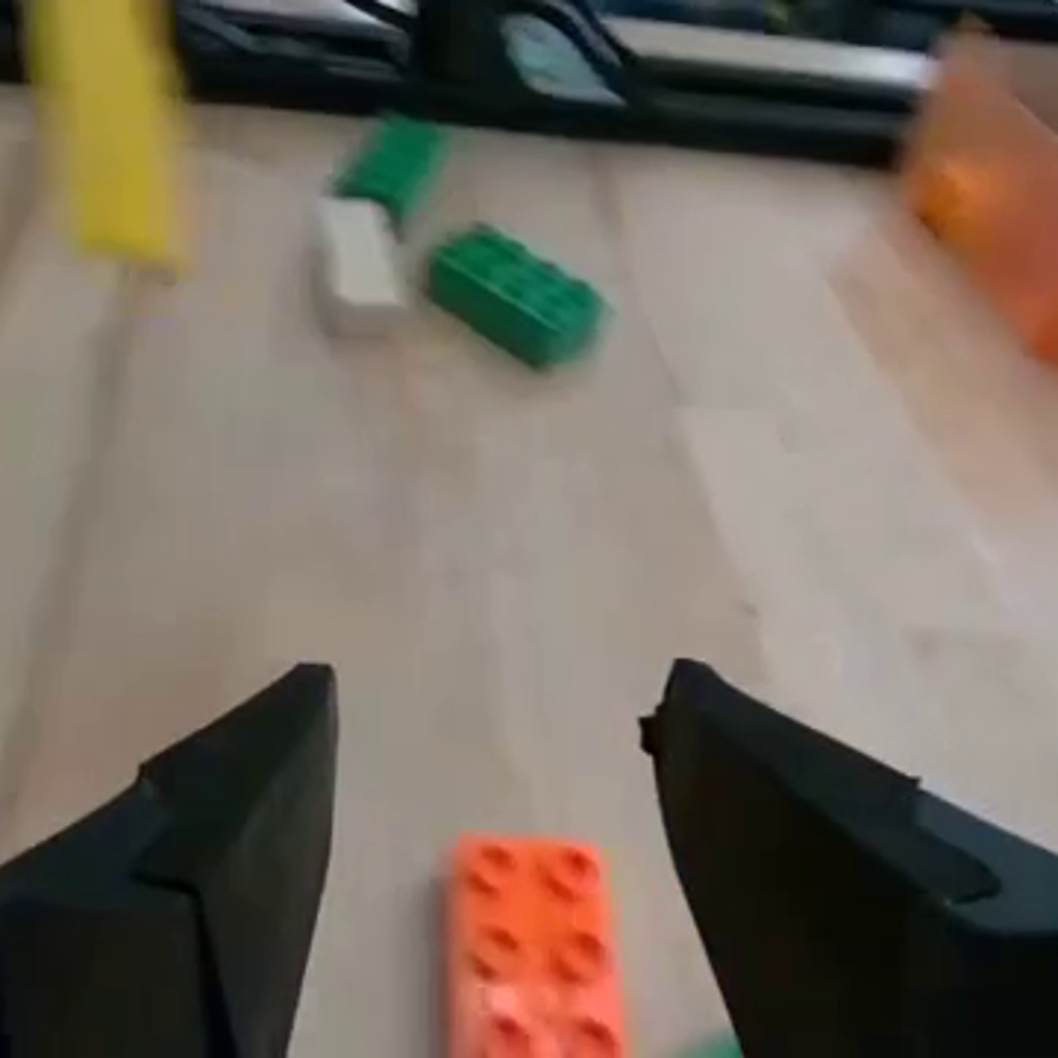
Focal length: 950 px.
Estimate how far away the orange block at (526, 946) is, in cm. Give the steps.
Real size ≈ 3.1 cm
Edge pixels: (448, 946), (612, 946)
Size in pixels = 612 − 448 = 164 px
Distance from the camera = focal length × real size ÷ size in pixels = 950 × 3.1 ÷ 164 = 18.0 cm
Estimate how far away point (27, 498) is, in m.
0.269
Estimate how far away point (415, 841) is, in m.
0.213
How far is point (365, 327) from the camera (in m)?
0.339
